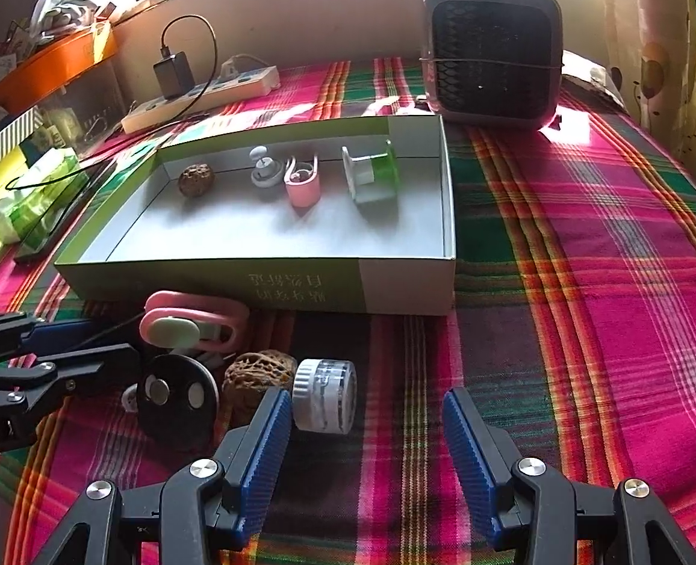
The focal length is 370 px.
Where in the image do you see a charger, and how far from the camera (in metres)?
[173, 74], 0.440 metres

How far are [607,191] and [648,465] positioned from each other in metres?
0.194

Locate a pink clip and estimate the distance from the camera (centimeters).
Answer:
(197,314), 15.0 centimeters

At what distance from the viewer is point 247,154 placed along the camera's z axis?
10.97 inches

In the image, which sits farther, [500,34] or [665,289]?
[500,34]

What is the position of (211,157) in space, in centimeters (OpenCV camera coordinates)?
(-11.5, -10.6, 28.5)

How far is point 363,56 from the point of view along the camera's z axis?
534 mm

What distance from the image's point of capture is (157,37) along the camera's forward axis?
516 millimetres

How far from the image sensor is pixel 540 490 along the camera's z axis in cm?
6.2

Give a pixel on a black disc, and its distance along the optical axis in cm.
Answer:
[177, 396], 13.4 cm

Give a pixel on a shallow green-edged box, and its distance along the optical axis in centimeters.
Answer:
(258,275), 16.2 centimeters

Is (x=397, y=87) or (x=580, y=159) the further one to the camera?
(x=397, y=87)

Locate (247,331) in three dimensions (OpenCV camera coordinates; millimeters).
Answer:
(-50, 24, 176)

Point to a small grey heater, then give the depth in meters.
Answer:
(490, 53), 0.234 meters

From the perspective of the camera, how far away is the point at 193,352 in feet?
0.515

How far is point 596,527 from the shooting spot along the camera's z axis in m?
0.054

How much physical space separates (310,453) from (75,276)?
0.609ft

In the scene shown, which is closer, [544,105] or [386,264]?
[386,264]

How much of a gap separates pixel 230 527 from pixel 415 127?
0.828 feet

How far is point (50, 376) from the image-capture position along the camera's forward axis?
0.109 meters

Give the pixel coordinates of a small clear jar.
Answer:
(324, 396)

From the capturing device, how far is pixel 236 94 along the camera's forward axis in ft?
1.446

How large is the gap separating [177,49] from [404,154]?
1.871 feet
